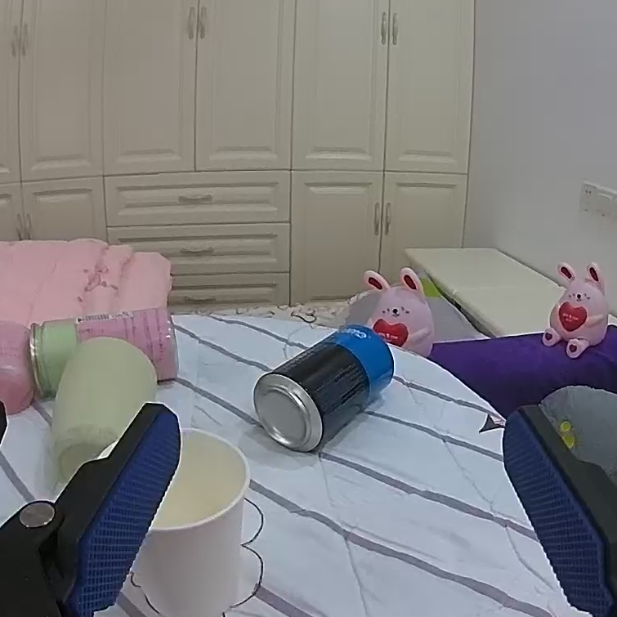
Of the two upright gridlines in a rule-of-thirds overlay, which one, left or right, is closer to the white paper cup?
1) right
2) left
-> 2)
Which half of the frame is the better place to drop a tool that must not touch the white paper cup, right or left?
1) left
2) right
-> 2)
